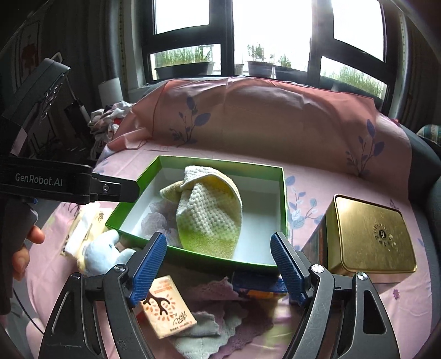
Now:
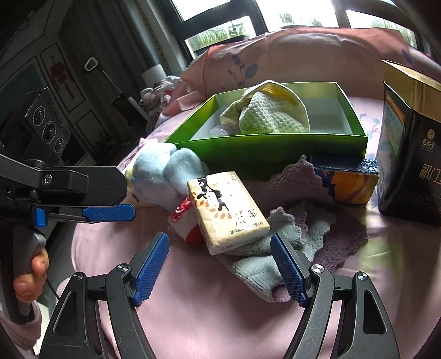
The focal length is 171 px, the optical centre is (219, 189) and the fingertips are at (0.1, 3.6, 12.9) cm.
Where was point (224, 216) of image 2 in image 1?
[164, 318]
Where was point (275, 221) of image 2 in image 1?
[201, 318]
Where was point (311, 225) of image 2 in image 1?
[227, 319]
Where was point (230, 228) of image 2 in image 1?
[169, 327]
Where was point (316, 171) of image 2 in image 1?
[234, 288]
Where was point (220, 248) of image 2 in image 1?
[164, 337]
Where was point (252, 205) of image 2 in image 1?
[183, 308]
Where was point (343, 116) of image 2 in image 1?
[278, 203]
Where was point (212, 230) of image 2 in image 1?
[157, 329]
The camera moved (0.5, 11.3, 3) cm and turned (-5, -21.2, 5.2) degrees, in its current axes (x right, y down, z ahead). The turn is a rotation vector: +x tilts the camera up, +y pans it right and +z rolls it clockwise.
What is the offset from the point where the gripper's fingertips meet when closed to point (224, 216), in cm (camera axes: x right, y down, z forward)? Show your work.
Same point in image 1: (164, 318)
Lens distortion: too large to triangulate
Estimated depth ≈ 13.5 cm
Right of the camera = (x - centre x) × depth / focal length = (224 - 219) × 13.5 / 171 = 0.4 cm
Down from the camera = (y - centre y) × depth / focal length = (216 - 189) × 13.5 / 171 = 2.1 cm
From the fingertips = (right, down, depth) - fingertips = (0.4, 2.1, 13.5) - (0.1, 3.6, 12.9) = (0.3, -1.5, 0.6) cm
Would closing now pinch that exact spot? maybe
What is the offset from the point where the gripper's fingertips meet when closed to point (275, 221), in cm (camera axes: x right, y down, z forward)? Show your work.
Same point in image 1: (201, 318)
Lens distortion: too large to triangulate
Estimated depth ≈ 14.3 cm
Right of the camera ≈ 5.0 cm
Down from the camera ≈ 2.8 cm
From the fingertips = (right, down, depth) - fingertips = (5.0, 2.8, 14.3) - (0.1, 3.6, 12.9) = (4.9, -0.8, 1.4) cm
Would closing now pinch that exact spot? no
